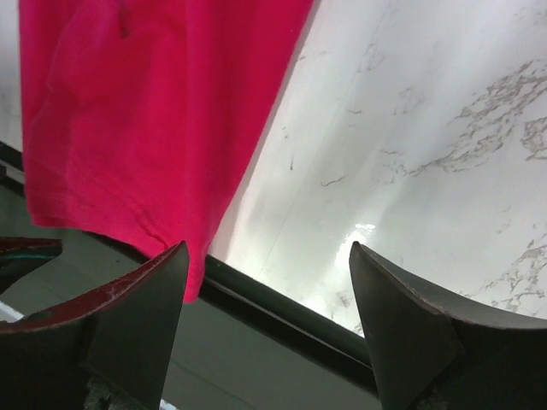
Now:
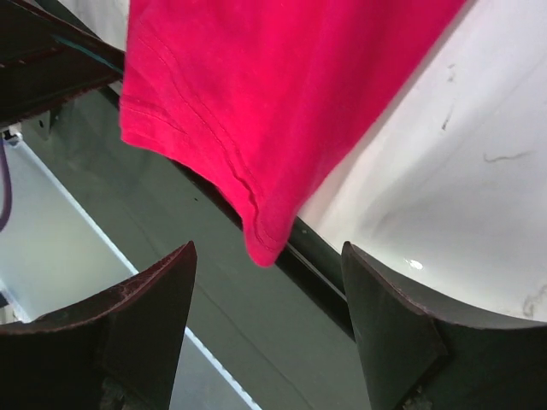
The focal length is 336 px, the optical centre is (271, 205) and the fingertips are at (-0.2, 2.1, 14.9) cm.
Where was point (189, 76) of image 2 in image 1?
[90, 161]
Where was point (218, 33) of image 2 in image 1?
[108, 125]
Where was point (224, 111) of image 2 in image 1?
[128, 184]
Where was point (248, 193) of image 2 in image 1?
[163, 245]
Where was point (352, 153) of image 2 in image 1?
[236, 198]
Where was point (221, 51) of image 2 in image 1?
[114, 138]
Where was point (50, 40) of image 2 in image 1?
out of view
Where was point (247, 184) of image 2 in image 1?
[161, 239]
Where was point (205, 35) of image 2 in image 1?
[97, 128]
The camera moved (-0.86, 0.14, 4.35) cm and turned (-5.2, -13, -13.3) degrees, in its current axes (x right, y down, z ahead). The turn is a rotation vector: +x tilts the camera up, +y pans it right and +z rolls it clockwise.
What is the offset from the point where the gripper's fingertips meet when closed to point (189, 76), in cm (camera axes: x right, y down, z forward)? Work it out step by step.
In image 1: (90, 161)
Lens distortion: small
Corrected for the turn = (90, 161) rotated by (5.2, 13, 13.3) degrees = (193, 105)
Disparity in y = 105 - 76 = 29 px
Pixels from centre = 105 - 205 = -100 px
Depth = (focal length × move down - pixels from centre × move ahead) / disparity = (336 × 0.14 - (-100) × 4.35) / 29 = (47.04 - (-435)) / 29 = 482.04 / 29 = 16.6 cm
Right of the camera = (x - centre x) × depth / focal length = (189 - 271) × 16.6 / 336 = -4.1 cm
Down from the camera = (y - centre y) × depth / focal length = (76 - 205) × 16.6 / 336 = -6.4 cm
From the fingertips = (right, down, depth) - fingertips = (-4.1, -6.4, 16.6) - (-0.2, 2.1, 14.9) = (-3.9, -8.5, 1.7) cm
Between the fingers? no
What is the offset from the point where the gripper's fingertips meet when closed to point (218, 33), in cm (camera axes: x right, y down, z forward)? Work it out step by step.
In image 1: (108, 125)
Lens distortion: small
Corrected for the turn = (108, 125) rotated by (5.2, 13, 13.3) degrees = (215, 74)
Disparity in y = 74 - 33 = 41 px
Pixels from centre = 74 - 205 = -131 px
Depth = (focal length × move down - pixels from centre × move ahead) / disparity = (336 × 0.14 - (-131) × 4.35) / 41 = (47.04 - (-569.85)) / 41 = 616.89 / 41 = 15.0 cm
Right of the camera = (x - centre x) × depth / focal length = (218 - 271) × 15.0 / 336 = -2.4 cm
Down from the camera = (y - centre y) × depth / focal length = (33 - 205) × 15.0 / 336 = -7.7 cm
From the fingertips = (right, down, depth) - fingertips = (-2.4, -7.7, 15.0) - (-0.2, 2.1, 14.9) = (-2.2, -9.8, 0.1) cm
Between the fingers? no
